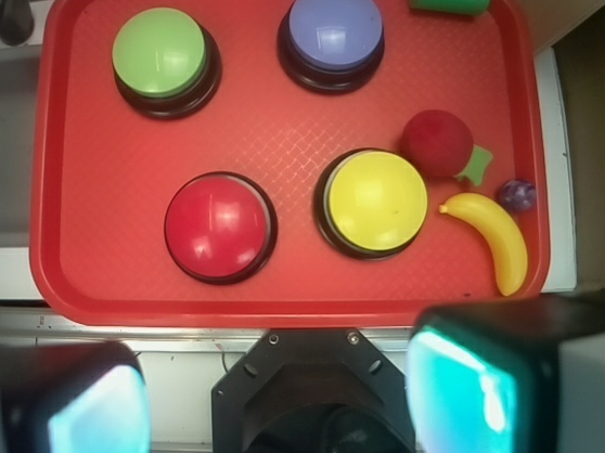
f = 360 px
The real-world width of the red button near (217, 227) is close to 8 cm.
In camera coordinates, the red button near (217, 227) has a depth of 24 cm.
